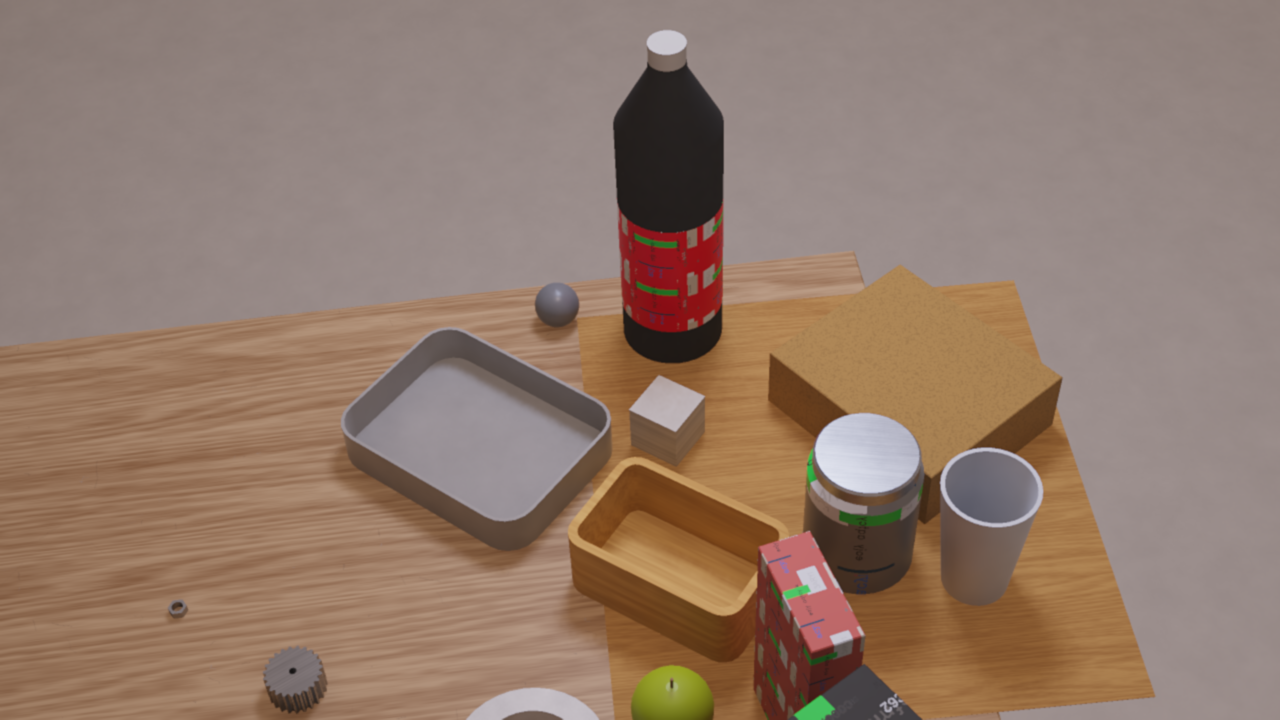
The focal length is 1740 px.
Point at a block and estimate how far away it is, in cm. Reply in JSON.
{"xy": [667, 420], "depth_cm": 141.5}
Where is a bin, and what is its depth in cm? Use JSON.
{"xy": [675, 550], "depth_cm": 137.8}
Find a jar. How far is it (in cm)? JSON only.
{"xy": [864, 500], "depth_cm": 126.1}
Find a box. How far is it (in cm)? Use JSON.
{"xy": [800, 628], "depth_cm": 111.8}
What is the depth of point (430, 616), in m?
1.34
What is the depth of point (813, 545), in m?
1.16
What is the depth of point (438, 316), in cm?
156.6
